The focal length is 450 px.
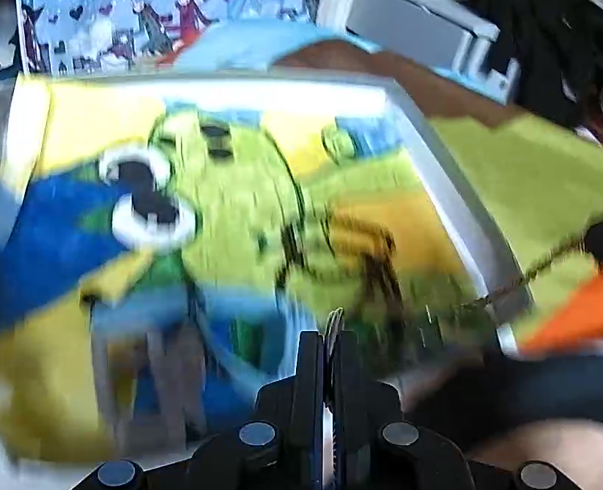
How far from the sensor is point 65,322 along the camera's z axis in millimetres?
216

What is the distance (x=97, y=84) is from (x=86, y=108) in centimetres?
1.9

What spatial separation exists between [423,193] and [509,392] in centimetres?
18.1

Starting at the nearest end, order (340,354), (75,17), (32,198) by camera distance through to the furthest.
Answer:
(340,354) < (32,198) < (75,17)

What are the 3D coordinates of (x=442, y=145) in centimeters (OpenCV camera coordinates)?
(12.3, -8.7, 37.2)

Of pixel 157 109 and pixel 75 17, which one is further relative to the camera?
pixel 75 17

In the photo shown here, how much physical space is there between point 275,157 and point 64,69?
0.671 metres

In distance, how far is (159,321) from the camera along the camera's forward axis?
20.5cm

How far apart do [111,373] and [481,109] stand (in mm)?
495

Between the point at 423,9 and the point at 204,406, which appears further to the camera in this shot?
the point at 423,9

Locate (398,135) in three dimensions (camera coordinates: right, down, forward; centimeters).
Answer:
(9.0, -10.2, 40.3)

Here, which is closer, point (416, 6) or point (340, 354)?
point (340, 354)

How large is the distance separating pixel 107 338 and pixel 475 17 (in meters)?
0.843

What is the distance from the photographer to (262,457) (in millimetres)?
74

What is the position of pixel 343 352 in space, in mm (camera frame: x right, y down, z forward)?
(11, 27, 110)

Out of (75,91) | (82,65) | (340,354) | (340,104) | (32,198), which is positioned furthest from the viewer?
(82,65)

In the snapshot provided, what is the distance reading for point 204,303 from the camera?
0.713 feet

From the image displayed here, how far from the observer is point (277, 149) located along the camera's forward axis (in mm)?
342

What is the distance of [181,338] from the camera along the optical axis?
204mm

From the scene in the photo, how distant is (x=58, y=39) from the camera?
0.703m

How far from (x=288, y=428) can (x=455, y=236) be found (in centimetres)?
30.4

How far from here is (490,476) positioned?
70 millimetres

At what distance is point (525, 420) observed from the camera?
27.5cm
